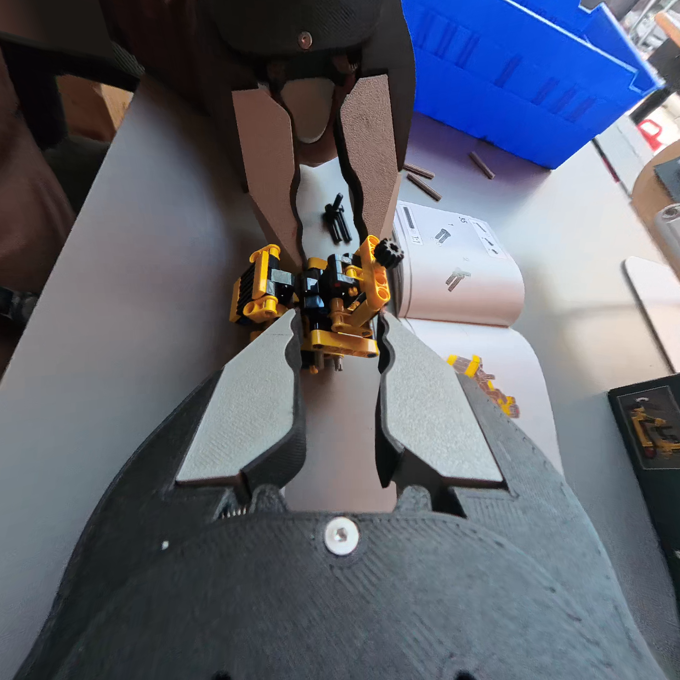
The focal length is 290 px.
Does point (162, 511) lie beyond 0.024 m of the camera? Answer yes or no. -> Yes
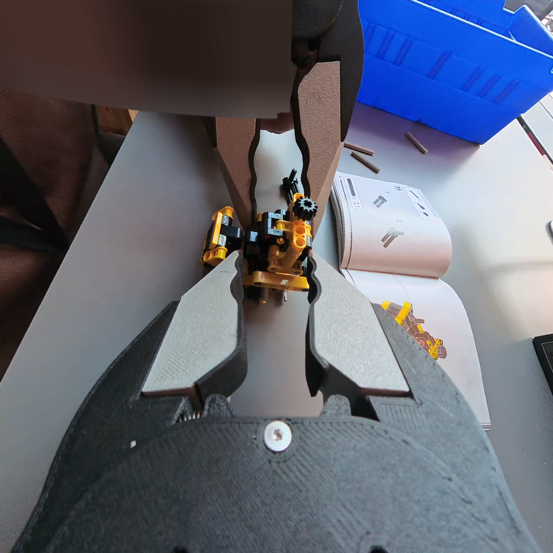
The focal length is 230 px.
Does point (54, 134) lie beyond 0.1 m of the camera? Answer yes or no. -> Yes
